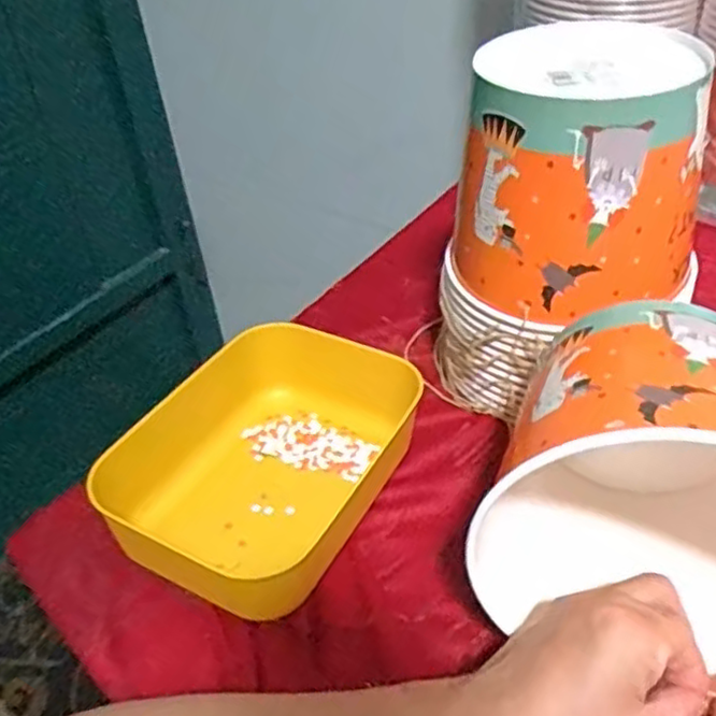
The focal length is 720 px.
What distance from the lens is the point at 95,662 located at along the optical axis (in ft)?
1.246

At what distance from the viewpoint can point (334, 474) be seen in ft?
1.569

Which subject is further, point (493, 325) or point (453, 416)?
point (453, 416)

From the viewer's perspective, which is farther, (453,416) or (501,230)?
(453,416)

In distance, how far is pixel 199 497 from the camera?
471mm

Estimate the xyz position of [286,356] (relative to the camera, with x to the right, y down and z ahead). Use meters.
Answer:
(-0.051, -0.001, 0.515)

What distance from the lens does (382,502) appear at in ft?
1.488

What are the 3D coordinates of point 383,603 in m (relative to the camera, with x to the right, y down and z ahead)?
(0.014, 0.136, 0.401)

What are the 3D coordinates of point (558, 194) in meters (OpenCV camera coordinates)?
(0.110, -0.090, 0.396)

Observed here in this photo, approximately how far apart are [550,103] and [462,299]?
0.470 feet

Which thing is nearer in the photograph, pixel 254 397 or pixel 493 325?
pixel 493 325

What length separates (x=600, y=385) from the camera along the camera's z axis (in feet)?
1.061

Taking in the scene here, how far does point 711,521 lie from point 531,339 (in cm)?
14.3

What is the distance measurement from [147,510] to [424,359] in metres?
0.236

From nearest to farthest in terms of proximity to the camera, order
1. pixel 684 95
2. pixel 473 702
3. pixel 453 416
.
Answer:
pixel 473 702 < pixel 684 95 < pixel 453 416

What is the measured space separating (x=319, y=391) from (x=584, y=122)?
252mm

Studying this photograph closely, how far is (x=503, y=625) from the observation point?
13.85 inches

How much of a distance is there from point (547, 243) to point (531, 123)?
0.221 ft

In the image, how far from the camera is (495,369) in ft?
1.583

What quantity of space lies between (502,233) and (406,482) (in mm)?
168

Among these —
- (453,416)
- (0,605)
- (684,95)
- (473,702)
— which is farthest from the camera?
(453,416)

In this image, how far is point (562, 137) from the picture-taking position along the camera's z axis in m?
0.382

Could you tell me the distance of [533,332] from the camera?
44.1cm
